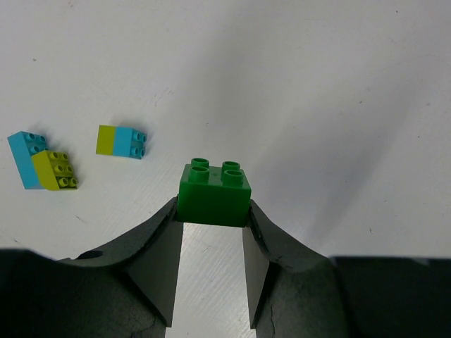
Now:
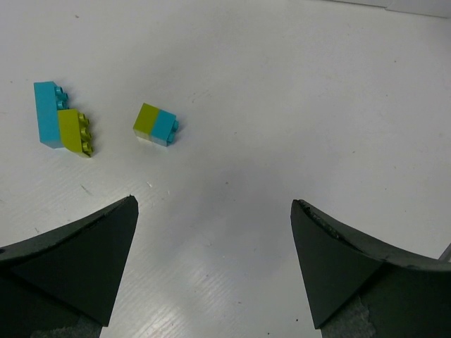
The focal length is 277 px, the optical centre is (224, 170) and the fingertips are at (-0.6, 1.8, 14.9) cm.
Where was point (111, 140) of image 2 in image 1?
[91, 167]
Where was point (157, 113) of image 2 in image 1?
[114, 131]
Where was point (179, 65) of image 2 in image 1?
[133, 71]
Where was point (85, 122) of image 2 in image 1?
[59, 158]
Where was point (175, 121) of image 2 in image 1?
[134, 134]
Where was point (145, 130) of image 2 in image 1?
[107, 152]
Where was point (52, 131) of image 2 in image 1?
[31, 176]
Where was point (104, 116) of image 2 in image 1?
[79, 146]
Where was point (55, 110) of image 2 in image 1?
[29, 156]
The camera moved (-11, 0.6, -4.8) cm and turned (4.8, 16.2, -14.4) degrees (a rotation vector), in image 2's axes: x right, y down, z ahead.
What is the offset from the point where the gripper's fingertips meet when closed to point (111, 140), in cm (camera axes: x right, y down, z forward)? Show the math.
Same point in image 1: (91, 167)
Lens distortion: small
Without the rotation = (91, 167) rotated by (-4.8, -16.2, 14.4) degrees = (-19, 141)
Parallax in x = -19 − 111 = -130 px
Pixels from centre = -19 − 224 = -243 px
Depth = (focal length × move right − pixels from centre × move ahead) ÷ parallax = (277 × (-11) − (-243) × (-4.8)) ÷ (-130) = (-3047 − 1166.4) ÷ (-130) = -4213.4 ÷ (-130) = 32.4 cm
Right of the camera = (x − centre x) × depth ÷ focal length = (111 − 224) × 32.4 ÷ 277 = -13.2 cm
Down from the camera = (y − centre y) × depth ÷ focal length = (140 − 170) × 32.4 ÷ 277 = -3.5 cm
From the fingertips = (right, down, depth) − fingertips = (-13.2, -3.5, 32.4) − (-0.6, 1.8, 14.9) = (-12.6, -5.3, 17.5) cm
Would the fingertips close on that exact spot? no
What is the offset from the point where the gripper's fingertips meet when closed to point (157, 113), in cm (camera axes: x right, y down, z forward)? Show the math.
Same point in image 1: (114, 131)
Lens distortion: small
Without the rotation = (114, 131) rotated by (-4.8, -16.2, 14.4) degrees = (25, 109)
Parallax in x = 25 − 157 = -132 px
Pixels from centre = 25 − 224 = -199 px
Depth = (focal length × move right − pixels from centre × move ahead) ÷ parallax = (277 × (-11) − (-199) × (-4.8)) ÷ (-132) = (-3047 − 955.2) ÷ (-132) = -4002.2 ÷ (-132) = 30.3 cm
Right of the camera = (x − centre x) × depth ÷ focal length = (157 − 224) × 30.3 ÷ 277 = -7.3 cm
Down from the camera = (y − centre y) × depth ÷ focal length = (113 − 170) × 30.3 ÷ 277 = -6.2 cm
From the fingertips = (right, down, depth) − fingertips = (-7.3, -6.2, 30.3) − (-0.6, 1.8, 14.9) = (-6.7, -8.0, 15.4) cm
Would the fingertips close on that exact spot? no
